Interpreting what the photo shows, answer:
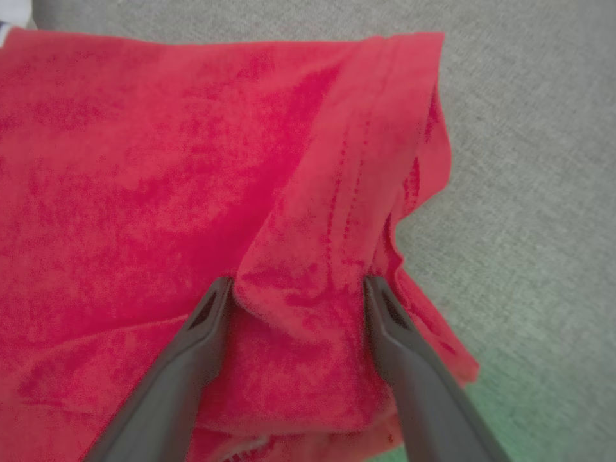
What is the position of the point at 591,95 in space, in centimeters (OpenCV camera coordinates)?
(11.1, -5.3, 12.6)

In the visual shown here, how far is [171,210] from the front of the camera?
10.0 cm

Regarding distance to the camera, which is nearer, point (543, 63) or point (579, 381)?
point (579, 381)

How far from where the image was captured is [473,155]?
0.369 feet

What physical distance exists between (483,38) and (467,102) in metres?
0.04

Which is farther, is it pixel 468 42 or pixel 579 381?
pixel 468 42

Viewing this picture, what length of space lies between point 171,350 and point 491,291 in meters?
0.09

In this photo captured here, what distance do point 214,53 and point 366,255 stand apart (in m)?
0.09

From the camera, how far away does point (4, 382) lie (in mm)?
85

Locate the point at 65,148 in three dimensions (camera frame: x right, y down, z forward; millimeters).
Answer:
(-82, -28, 101)

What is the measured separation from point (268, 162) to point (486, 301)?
8.0 cm

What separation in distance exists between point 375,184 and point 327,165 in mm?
15

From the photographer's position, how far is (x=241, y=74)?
0.364 feet

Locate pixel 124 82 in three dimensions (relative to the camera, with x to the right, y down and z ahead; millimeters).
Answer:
(-66, -53, 108)

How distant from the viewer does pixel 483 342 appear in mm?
96

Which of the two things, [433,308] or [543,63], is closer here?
[433,308]

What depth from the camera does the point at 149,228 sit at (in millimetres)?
98

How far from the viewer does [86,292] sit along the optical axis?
0.09 metres

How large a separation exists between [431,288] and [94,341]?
0.10 m

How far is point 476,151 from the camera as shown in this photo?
113 mm

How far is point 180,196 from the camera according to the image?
0.332 ft
